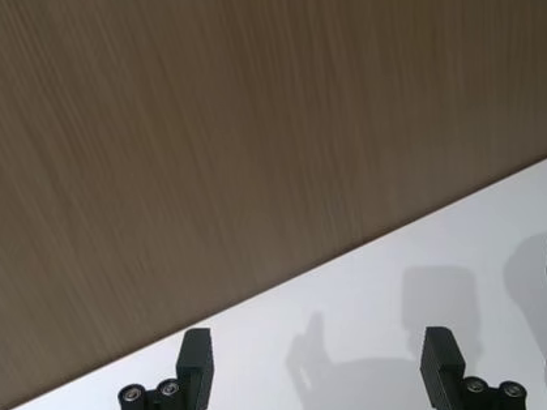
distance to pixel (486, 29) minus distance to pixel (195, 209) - 58 mm.
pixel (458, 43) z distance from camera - 427 mm.
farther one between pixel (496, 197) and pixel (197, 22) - Pixel (496, 197).
